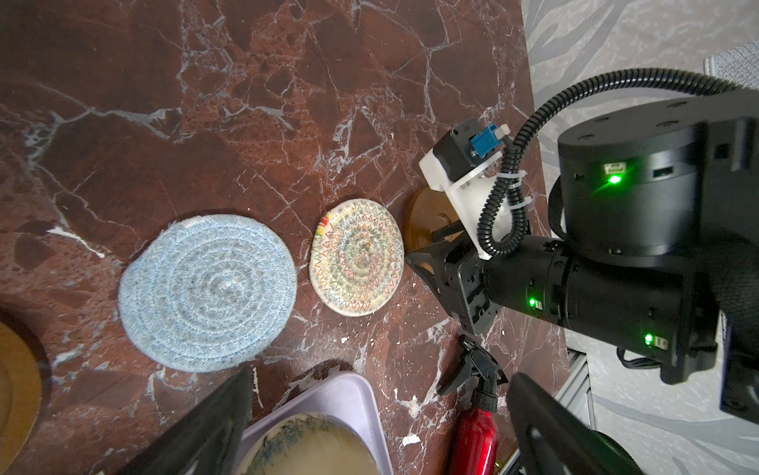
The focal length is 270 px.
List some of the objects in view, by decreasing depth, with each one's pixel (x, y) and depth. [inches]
- red spray bottle: [474, 445], 12.2 in
- multicolored woven coaster: [356, 264], 10.2 in
- lavender plastic tray: [347, 397], 9.9 in
- blue woven coaster: [211, 293], 7.5 in
- beige round object: [312, 444], 6.6 in

